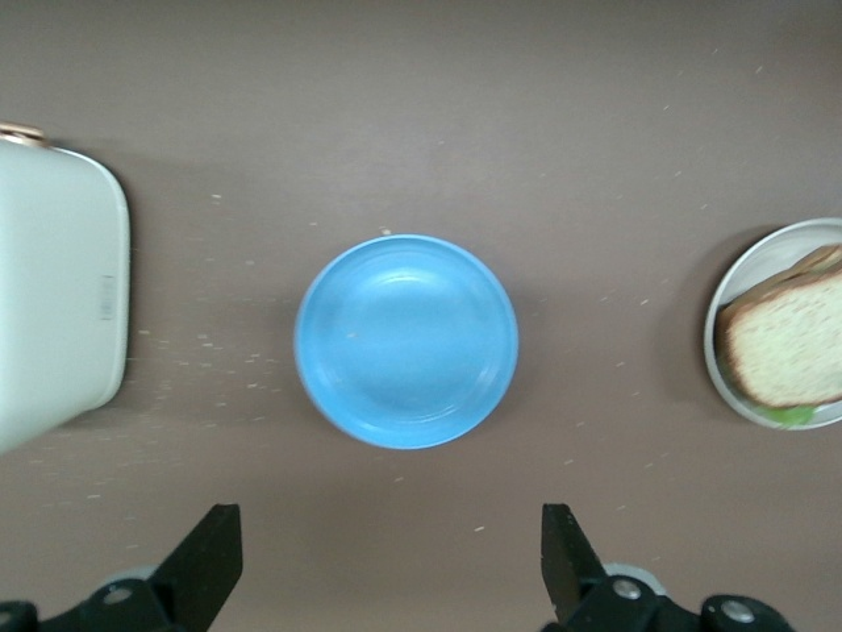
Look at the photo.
How much further along its pointing direction must the tool tip go to reach the level of the blue plate at (408, 325)?
(A) 0.676 metres
(B) 0.313 metres
(C) 0.460 metres
B

How far is the fingertip position from the white toaster at (62, 203)?
(A) 0.726 metres
(B) 0.352 metres
B

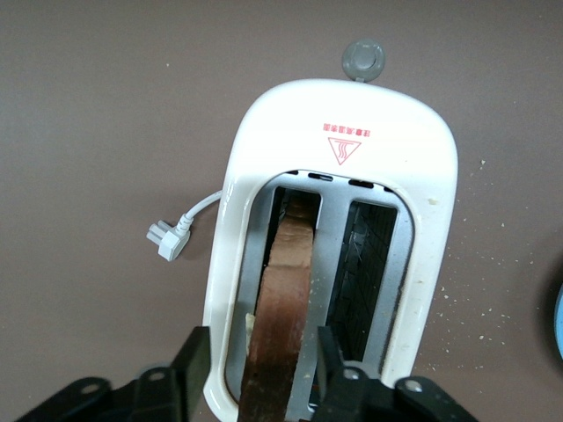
How much further along its pointing direction must the tool tip go to reach the level of the red warning triangle at (343, 147)?
(A) 0.035 metres
(B) 0.018 metres
B

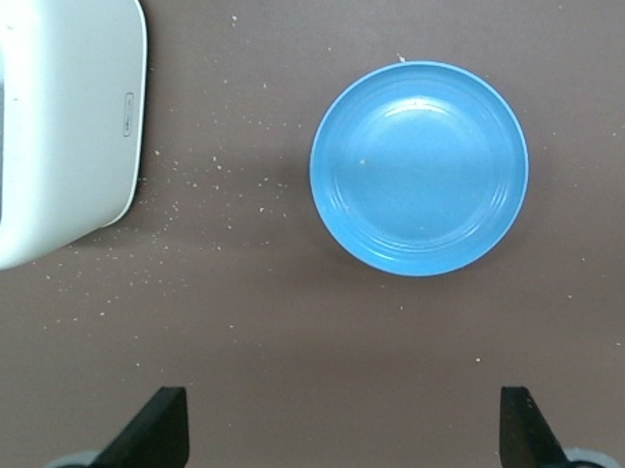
How much further along its pointing direction must the tool tip go to reach the level of the toaster at (41, 33)?
(A) 0.673 metres
(B) 0.343 metres
(C) 0.089 metres
(D) 0.175 metres
D

